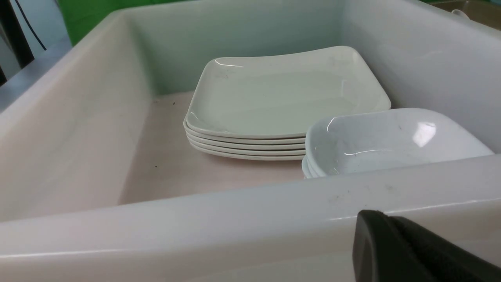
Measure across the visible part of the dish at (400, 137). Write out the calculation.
Actual size: about 12.4 cm
Edge pixels: (306, 150), (465, 129)
Apparent size = sqrt((465 - 306)^2 + (150 - 129)^2) = 160 px
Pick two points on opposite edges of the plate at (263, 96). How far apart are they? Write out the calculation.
Actual size: about 24.6 cm
Edge pixels: (190, 104), (380, 85)
Apparent size = sqrt((380 - 190)^2 + (104 - 85)^2) = 191 px
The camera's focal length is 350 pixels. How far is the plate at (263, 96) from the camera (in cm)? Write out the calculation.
Distance from the camera = focal length * actual size / apparent size = 350 * 24.6 / 191 = 45.1 cm
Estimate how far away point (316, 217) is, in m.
0.14
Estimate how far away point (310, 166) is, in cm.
28.6
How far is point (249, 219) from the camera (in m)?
0.14
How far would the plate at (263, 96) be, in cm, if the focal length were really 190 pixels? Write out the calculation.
Distance from the camera = focal length * actual size / apparent size = 190 * 24.6 / 191 = 24.5 cm
